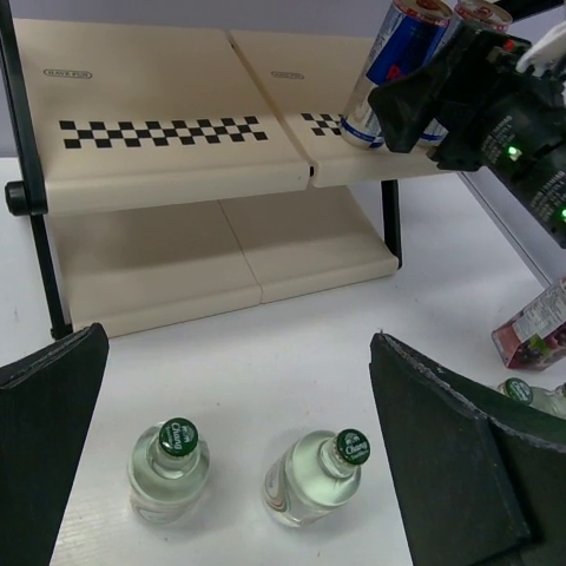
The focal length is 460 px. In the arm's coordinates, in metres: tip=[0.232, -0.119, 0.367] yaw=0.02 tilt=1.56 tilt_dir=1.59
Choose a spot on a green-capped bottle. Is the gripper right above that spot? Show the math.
Green-capped bottle: at (169, 462)
Going straight down, the gripper lands at: (147, 541)
Gap right in the image: about 0.000 m
Gap up in the image: about 0.025 m
Image right, in the arm's axes = (cos(yaw), sin(yaw)) = (cos(0.02), sin(0.02)) = (1.000, 0.020)
Image up, in the arm's axes = (-sin(yaw), cos(yaw)) = (-0.020, 1.000)
Move = gap right * image right + gap up * image up = 0.000 * (1.000, 0.020) + 0.025 * (-0.020, 1.000) = (-0.001, 0.025) m
Target = tip + move = (0.232, -0.119) + (-0.001, 0.025) = (0.231, -0.094) m
Distance to move = sqrt((-0.001)^2 + 0.025^2) = 0.025 m
Lined up (within 0.02 m)? 0.025 >= 0.02, so no
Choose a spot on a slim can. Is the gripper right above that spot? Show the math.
Slim can: at (415, 24)
Going straight down, the gripper lands at: (147, 541)
Gap right in the image: about 0.138 m
Gap up in the image: about 0.328 m
Image right, in the arm's axes = (cos(yaw), sin(yaw)) = (cos(0.02), sin(0.02)) = (1.000, 0.020)
Image up, in the arm's axes = (-sin(yaw), cos(yaw)) = (-0.020, 1.000)
Move = gap right * image right + gap up * image up = 0.138 * (1.000, 0.020) + 0.328 * (-0.020, 1.000) = (0.131, 0.331) m
Target = tip + move = (0.232, -0.119) + (0.131, 0.331) = (0.363, 0.212) m
Distance to move = sqrt(0.131^2 + 0.331^2) = 0.356 m
Lined up (within 0.02 m)? 0.356 >= 0.02, so no
